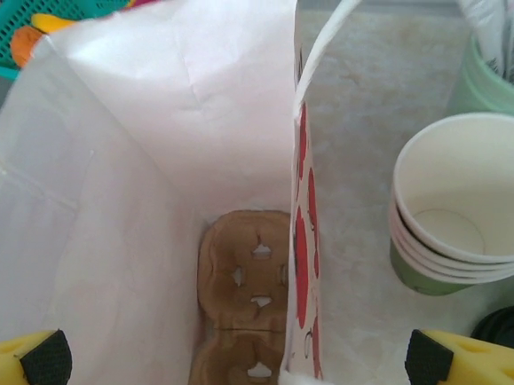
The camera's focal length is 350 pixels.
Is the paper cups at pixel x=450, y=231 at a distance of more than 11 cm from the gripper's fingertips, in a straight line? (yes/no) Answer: yes
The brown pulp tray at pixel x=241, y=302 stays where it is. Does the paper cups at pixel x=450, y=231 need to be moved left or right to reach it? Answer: left
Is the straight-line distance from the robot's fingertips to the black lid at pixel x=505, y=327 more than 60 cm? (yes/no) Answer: no
